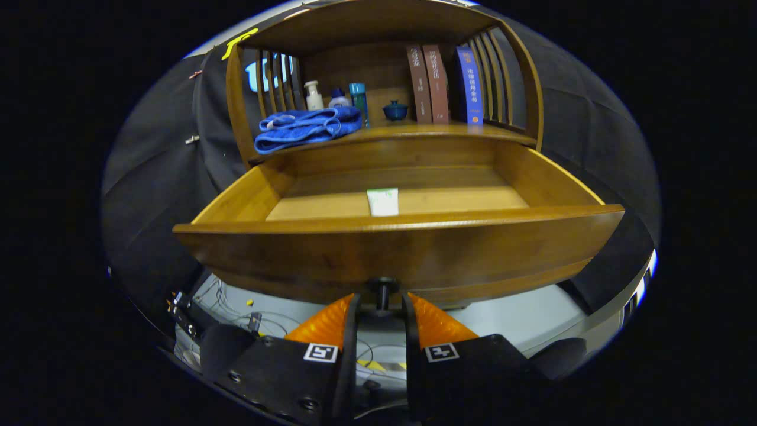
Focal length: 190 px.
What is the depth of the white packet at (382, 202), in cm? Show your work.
Actual size ~ 4.6 cm
Endpoints: (369, 203), (398, 201)
Size in pixels = sqrt((398 - 369)**2 + (203 - 201)**2) = 29 px
Distance from the camera = focal length * actual size / size in pixels = 190 * 4.6 / 29 = 30.1 cm
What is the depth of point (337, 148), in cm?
38.2
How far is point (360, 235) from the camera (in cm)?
10.8
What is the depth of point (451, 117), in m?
0.459
